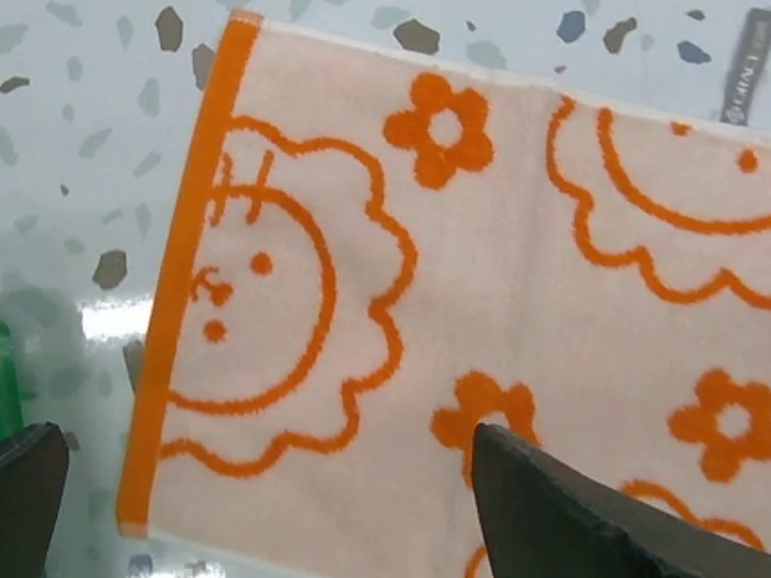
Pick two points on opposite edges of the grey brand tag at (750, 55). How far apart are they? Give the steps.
True size ≈ 5.5 cm
Opposite edges: (729, 123), (765, 10)
Size in the image = √((765 - 729)² + (123 - 10)²) = 119 px
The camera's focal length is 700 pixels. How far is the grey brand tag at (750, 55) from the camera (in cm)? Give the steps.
Depth = focal length · true size / size in the image = 700 · 5.5 / 119 = 32.4 cm
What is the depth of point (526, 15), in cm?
31.9
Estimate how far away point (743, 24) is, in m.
0.319
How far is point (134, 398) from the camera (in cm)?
31.4
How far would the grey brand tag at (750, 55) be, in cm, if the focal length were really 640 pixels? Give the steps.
Depth = focal length · true size / size in the image = 640 · 5.5 / 119 = 29.6 cm
